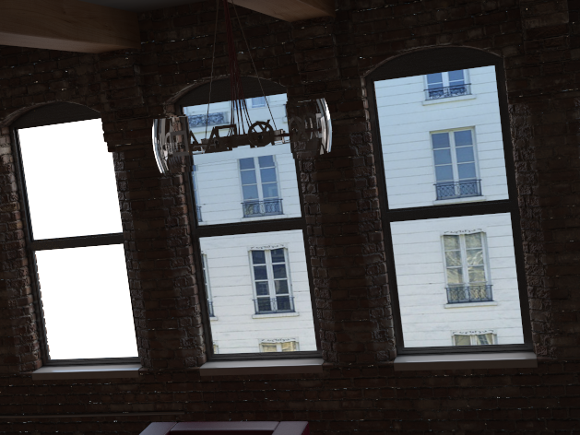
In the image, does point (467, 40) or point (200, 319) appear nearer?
point (467, 40)

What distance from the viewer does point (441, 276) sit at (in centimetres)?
586

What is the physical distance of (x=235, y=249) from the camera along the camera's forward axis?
6209mm

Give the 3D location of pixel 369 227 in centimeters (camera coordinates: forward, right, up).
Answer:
(579, 55, -7)

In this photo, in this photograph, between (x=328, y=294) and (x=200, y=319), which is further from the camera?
(x=200, y=319)

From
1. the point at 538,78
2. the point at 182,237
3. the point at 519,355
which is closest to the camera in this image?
the point at 538,78

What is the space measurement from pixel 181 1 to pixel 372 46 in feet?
4.50

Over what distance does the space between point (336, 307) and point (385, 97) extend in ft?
5.04

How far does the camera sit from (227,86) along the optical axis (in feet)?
19.7

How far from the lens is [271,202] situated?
240 inches

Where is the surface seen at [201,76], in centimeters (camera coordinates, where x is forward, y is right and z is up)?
(585, -64, 102)

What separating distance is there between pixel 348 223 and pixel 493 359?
1341 millimetres

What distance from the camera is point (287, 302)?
6.17m

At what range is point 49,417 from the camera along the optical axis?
6599 mm

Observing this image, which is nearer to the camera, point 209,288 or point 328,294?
point 328,294

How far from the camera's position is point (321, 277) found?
5937 mm

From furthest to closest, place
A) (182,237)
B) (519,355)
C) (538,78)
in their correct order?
1. (182,237)
2. (519,355)
3. (538,78)

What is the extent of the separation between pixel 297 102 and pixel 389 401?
316 centimetres

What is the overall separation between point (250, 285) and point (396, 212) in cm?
125

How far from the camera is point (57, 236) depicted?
21.6 ft

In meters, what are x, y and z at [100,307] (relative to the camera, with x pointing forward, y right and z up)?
(6.57, -1.53, -0.73)

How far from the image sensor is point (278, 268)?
6144 millimetres

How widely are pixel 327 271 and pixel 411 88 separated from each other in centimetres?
142
